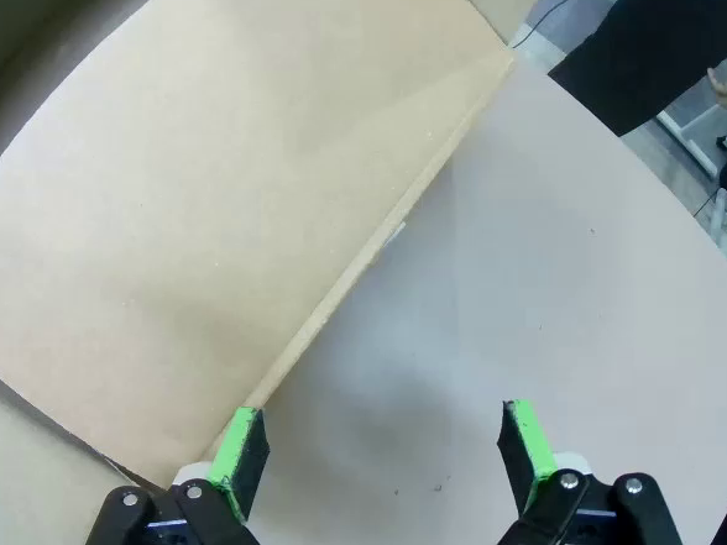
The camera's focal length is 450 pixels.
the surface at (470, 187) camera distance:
26.4 cm
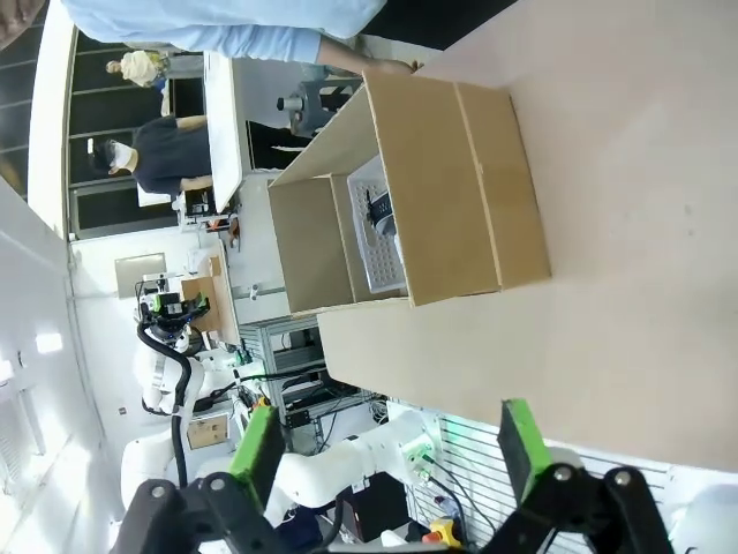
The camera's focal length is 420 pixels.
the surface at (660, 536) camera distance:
6.7 cm
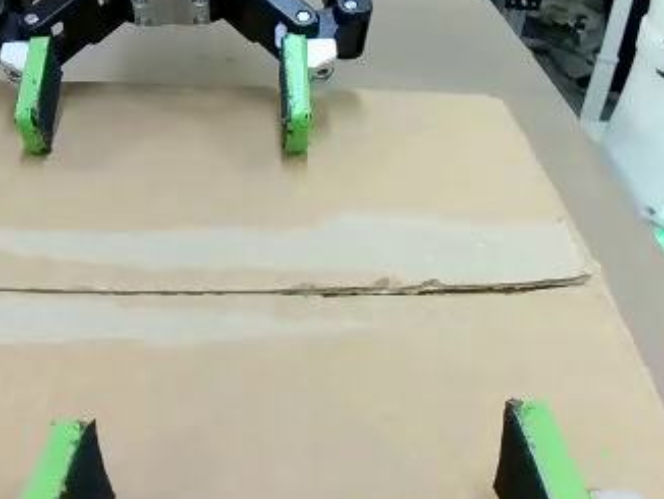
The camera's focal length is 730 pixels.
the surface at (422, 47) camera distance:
59.9 cm
